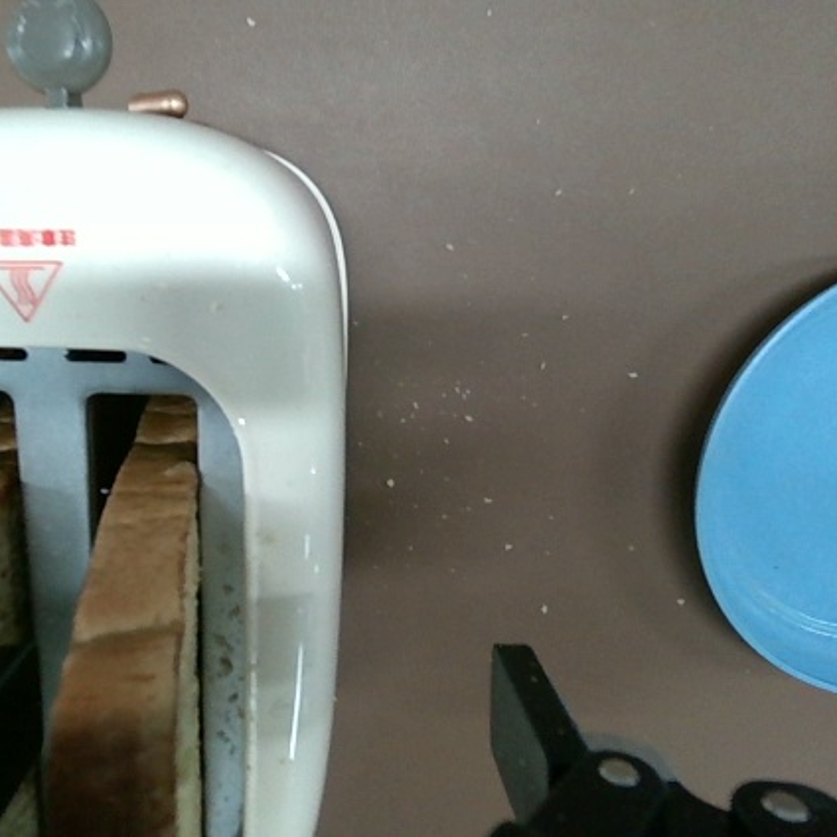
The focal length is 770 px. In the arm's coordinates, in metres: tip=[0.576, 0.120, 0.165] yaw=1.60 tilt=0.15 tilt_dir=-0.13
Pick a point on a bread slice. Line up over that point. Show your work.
Bread slice: pixel (123, 766)
Where the gripper would land: (272, 631)
Offset right in the picture ≈ -0.017 m
Offset up in the picture ≈ 0.016 m, ignoring height (the point only appears below the landing spot because of the viewpoint)
Picture right, in the arm's axes = (cos(yaw), sin(yaw)) = (cos(1.60), sin(1.60)) = (-0.029, 1.000)
Picture up, in the arm's axes = (-sin(yaw), cos(yaw)) = (-1.000, -0.029)
Move = offset right × picture right + offset up × picture up = -0.017 × (-0.029, 1.000) + 0.016 × (-1.000, -0.029) = (-0.016, -0.017) m
Goal = tip + move = (0.576, 0.120) + (-0.016, -0.017) = (0.560, 0.103) m
Length of the move = √((-0.016)² + (-0.017)²) = 0.023 m
Lined up before moving (within 0.02 m)? 0.023 ≥ 0.02, so no
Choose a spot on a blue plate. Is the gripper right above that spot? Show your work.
Blue plate: pixel (820, 466)
Where the gripper would land: (272, 631)
Offset right in the picture ≈ 0.225 m
Offset up in the picture ≈ -0.025 m, ignoring height (the point only appears above the landing spot because of the viewpoint)
Picture right, in the arm's axes = (cos(yaw), sin(yaw)) = (cos(1.60), sin(1.60)) = (-0.029, 1.000)
Picture up, in the arm's axes = (-sin(yaw), cos(yaw)) = (-1.000, -0.029)
Move = offset right × picture right + offset up × picture up = 0.225 × (-0.029, 1.000) + (-0.025) × (-1.000, -0.029) = (0.018, 0.226) m
Goal = tip + move = (0.576, 0.120) + (0.018, 0.226) = (0.594, 0.346) m
Length of the move = √(0.018² + 0.226²) = 0.227 m
Lined up (within 0.02 m)? 0.227 ≥ 0.02, so no
